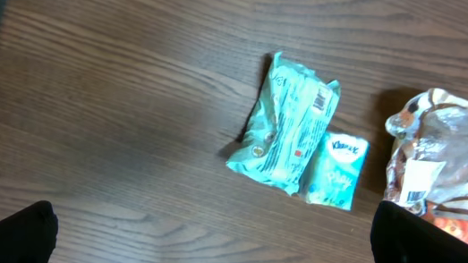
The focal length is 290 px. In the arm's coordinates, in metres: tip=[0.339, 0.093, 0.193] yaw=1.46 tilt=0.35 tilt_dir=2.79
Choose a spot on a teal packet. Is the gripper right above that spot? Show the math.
Teal packet: at (297, 103)
Spot straight below the gripper: (182, 125)
Offset right in the image ≈ 0.108 m
Offset up in the image ≈ 0.025 m
Image right, in the arm's axes = (cos(yaw), sin(yaw)) = (cos(1.46), sin(1.46)) = (0.111, 0.994)
Image up, in the arm's axes = (-sin(yaw), cos(yaw)) = (-0.994, 0.111)
Move = offset right · image right + offset up · image up = 0.108 · (0.111, 0.994) + 0.025 · (-0.994, 0.111) = (-0.013, 0.110) m
Target = tip + move = (0.339, 0.093) + (-0.013, 0.110) = (0.326, 0.203) m
Distance to move = √((-0.013)² + 0.110²) = 0.111 m
Lined up (within 0.02 m)? 0.111 ≥ 0.02, so no
